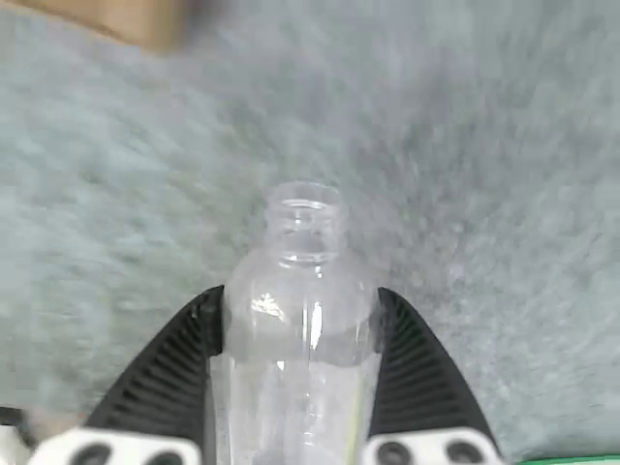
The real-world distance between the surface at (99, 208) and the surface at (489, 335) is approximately 207 millimetres.
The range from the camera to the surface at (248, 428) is 142 millimetres.
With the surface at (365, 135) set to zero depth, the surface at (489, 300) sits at 32 millimetres.
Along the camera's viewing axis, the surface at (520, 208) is 217 millimetres out.
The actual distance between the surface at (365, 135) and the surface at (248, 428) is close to 130 millimetres.
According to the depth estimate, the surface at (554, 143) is 208 millimetres from the camera.
